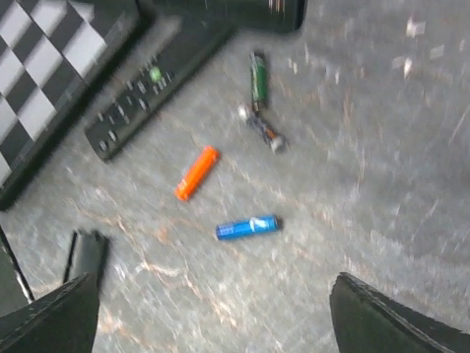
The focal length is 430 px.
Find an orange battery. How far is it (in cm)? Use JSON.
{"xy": [198, 170], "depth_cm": 30.6}
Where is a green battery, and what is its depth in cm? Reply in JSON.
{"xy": [256, 58], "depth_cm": 29.9}
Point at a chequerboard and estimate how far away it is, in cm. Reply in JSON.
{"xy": [10, 53], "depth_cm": 41.3}
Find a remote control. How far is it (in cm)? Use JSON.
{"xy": [201, 36], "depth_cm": 31.9}
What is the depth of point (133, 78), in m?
0.343
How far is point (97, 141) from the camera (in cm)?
35.1
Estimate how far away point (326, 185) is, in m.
0.270
